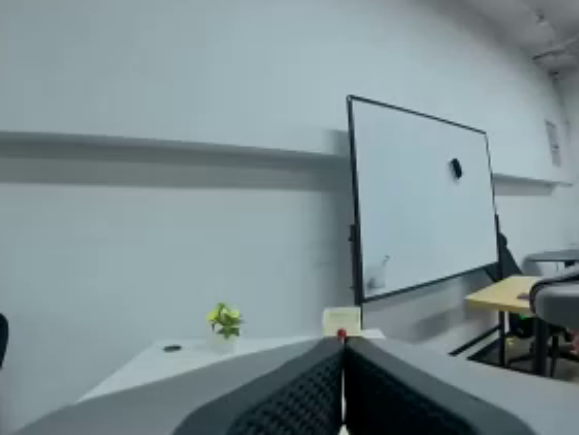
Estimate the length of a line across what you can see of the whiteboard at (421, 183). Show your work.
True span ~ 92.8 cm
Edges: (419, 111), (426, 286)
Span in pixels = sqrt((426 - 419)**2 + (286 - 111)**2) = 175 px
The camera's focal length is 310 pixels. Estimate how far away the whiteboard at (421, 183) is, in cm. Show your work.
Distance = focal length * true span / span in pixels = 310 * 92.8 / 175 = 164.4 cm
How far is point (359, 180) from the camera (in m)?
1.328
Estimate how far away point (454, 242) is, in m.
1.644
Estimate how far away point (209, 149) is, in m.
1.239
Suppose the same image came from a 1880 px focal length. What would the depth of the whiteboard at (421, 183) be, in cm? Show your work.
Distance = focal length * true span / span in pixels = 1880 * 92.8 / 175 = 996.9 cm
